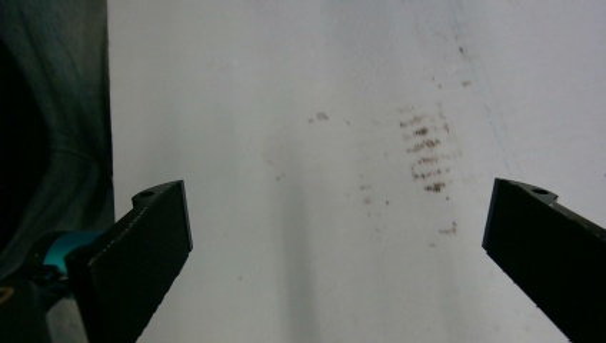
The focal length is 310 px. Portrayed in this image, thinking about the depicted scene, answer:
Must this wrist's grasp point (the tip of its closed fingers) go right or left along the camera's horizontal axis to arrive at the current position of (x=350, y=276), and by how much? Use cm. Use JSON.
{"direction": "right", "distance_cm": 2.6}

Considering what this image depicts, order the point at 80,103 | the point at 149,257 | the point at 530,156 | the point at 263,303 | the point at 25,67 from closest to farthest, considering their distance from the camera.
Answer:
the point at 149,257 < the point at 263,303 < the point at 530,156 < the point at 25,67 < the point at 80,103

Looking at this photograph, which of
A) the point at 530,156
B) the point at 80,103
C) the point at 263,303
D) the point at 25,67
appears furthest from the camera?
the point at 80,103

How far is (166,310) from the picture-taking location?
0.213 meters

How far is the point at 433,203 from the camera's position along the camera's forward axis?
0.236 m

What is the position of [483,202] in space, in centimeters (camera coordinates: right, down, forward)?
(13.9, 2.4, 23.8)

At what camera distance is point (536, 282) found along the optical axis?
3.05 inches

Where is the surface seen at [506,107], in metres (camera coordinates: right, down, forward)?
(0.169, -0.052, 0.256)

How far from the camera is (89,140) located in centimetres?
34.9

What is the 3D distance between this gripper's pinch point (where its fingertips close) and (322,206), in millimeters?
122

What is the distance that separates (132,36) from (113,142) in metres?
0.093

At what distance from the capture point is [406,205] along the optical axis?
23.5 centimetres

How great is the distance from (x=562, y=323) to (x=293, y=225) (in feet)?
0.562

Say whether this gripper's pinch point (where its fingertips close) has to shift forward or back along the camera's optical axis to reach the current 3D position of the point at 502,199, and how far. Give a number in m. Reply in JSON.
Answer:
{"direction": "back", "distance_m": 0.023}

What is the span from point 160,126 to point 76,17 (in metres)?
0.214

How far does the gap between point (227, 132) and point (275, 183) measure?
0.182 ft

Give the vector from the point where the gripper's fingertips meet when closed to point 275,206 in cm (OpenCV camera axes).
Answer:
(-2.9, 2.0, 11.9)

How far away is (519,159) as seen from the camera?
0.809 feet

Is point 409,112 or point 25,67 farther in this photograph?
point 25,67

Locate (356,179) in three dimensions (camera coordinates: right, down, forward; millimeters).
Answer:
(41, 6, 238)

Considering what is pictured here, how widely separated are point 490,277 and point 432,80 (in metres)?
0.160

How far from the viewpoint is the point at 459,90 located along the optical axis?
0.258 metres

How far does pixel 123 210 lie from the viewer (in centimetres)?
22.7

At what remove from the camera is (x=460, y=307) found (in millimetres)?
220

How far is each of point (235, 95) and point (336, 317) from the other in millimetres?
184

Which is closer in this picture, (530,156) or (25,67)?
(530,156)

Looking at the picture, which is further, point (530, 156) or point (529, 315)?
point (530, 156)
